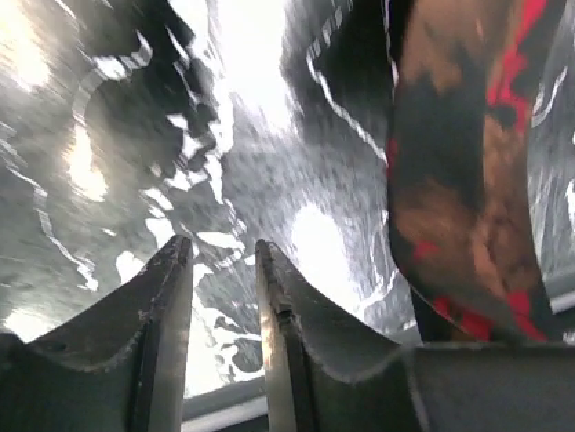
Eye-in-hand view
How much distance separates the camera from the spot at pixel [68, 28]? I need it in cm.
13.5 centimetres
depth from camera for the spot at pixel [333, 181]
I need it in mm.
186 millimetres
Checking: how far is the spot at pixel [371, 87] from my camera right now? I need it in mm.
169 millimetres
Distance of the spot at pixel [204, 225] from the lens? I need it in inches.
7.2 inches
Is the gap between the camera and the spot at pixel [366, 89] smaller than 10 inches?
yes
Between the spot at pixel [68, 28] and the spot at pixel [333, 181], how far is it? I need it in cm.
9.7 centimetres
